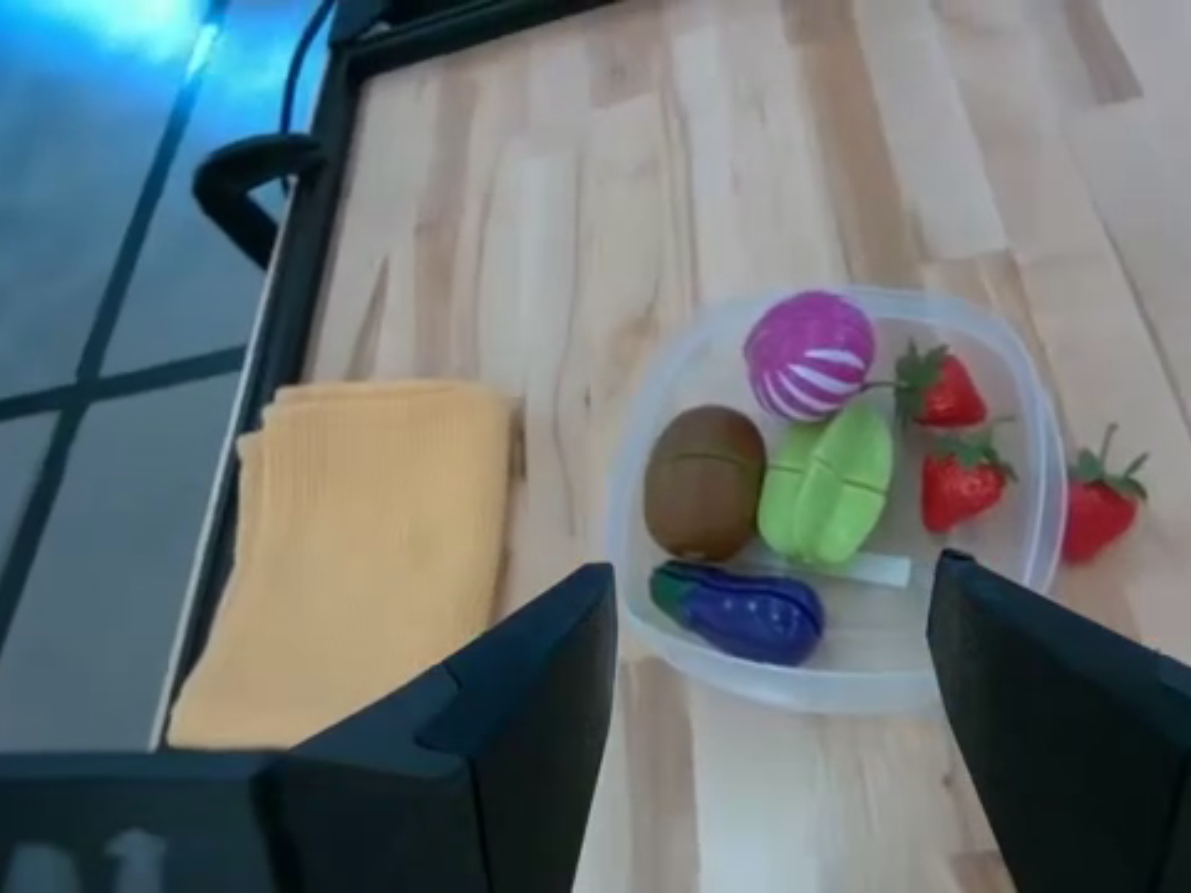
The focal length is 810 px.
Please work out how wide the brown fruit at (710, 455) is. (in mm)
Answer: approximately 46 mm
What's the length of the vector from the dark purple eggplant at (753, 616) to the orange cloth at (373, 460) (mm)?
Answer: approximately 209 mm
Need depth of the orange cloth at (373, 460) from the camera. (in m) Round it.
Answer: approximately 0.39 m
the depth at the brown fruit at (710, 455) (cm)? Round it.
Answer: approximately 32 cm
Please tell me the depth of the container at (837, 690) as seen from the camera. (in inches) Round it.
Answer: approximately 11 in
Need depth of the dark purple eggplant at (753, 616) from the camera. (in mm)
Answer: approximately 303 mm
